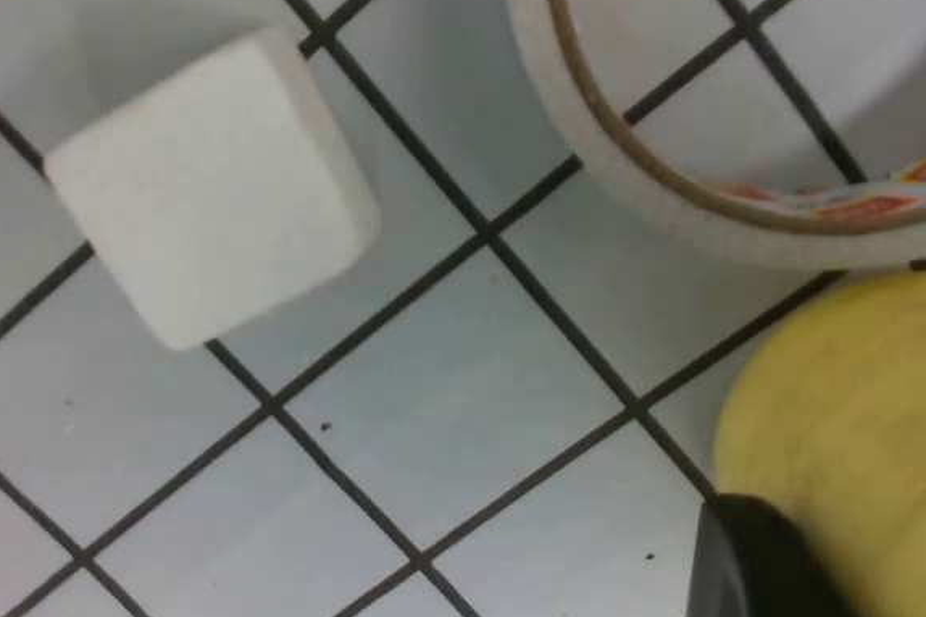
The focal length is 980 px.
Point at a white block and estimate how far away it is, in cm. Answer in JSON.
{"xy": [210, 191], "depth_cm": 13.2}
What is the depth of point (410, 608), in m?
0.182
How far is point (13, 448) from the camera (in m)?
0.178
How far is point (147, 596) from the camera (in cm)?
18.5
